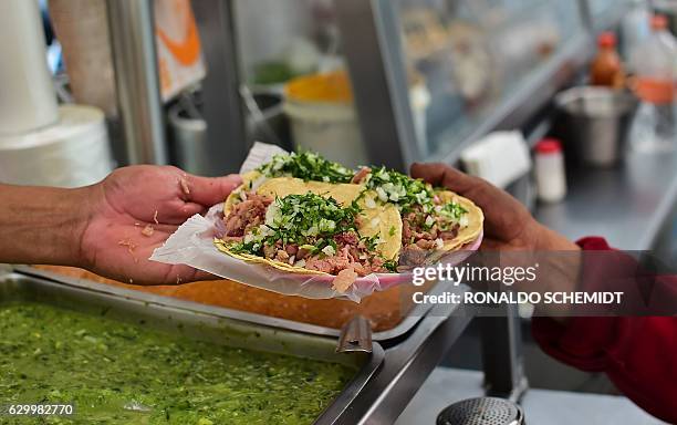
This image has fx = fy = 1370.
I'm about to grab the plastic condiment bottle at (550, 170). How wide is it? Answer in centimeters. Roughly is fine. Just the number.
5
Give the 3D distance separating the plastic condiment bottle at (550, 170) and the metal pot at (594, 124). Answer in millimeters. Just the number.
200
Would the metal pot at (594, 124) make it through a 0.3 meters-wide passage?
yes
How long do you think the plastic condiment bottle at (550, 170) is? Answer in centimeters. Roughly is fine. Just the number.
12
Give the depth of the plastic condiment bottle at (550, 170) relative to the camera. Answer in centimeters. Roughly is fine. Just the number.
254
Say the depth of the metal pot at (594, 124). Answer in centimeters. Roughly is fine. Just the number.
268
